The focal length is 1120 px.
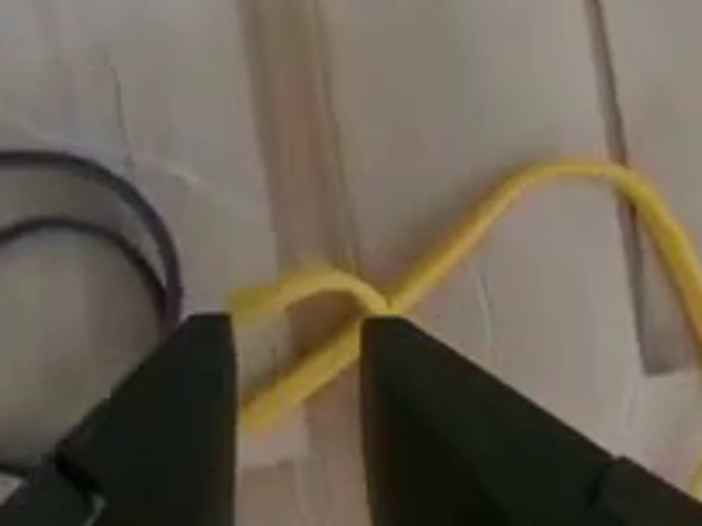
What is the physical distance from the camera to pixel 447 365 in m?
0.096

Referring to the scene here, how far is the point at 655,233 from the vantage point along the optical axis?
14.6 cm

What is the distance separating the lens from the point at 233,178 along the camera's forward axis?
13.1 cm

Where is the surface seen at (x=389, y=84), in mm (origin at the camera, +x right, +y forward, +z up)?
(4, 136, 21)

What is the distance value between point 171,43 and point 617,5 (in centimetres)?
5.7

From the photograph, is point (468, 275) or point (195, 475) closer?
point (195, 475)

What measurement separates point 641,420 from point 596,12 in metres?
0.051

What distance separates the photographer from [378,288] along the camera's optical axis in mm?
137

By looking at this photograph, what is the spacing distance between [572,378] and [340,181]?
38mm

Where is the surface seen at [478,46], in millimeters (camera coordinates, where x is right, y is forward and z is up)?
(15, 139, 26)

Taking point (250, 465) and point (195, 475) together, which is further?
point (250, 465)

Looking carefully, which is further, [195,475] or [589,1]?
[589,1]

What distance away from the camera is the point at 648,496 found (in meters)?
0.075

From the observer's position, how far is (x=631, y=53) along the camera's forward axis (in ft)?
0.474

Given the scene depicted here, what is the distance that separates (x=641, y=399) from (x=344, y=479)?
1.55 inches

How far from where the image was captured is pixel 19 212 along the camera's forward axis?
0.406ft

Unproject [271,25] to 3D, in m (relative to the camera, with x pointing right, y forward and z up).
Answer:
(-0.010, 0.131, 0.028)

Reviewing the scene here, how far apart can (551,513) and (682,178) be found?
8.5 cm

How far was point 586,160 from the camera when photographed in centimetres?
14.2

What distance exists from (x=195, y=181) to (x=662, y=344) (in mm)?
63

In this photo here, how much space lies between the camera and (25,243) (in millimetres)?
124
